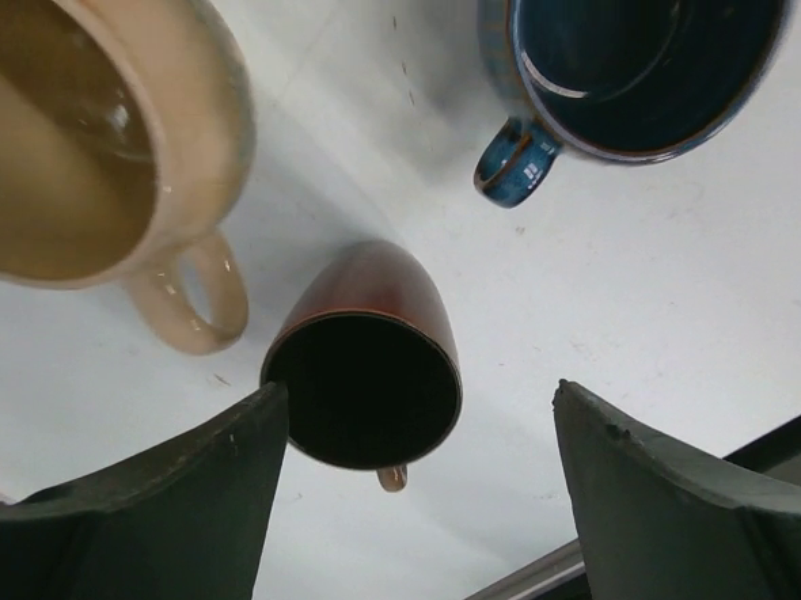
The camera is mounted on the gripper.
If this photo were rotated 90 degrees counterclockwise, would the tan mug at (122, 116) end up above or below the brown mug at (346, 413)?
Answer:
below
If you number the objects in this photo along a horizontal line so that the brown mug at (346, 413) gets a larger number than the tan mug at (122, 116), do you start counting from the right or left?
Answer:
left
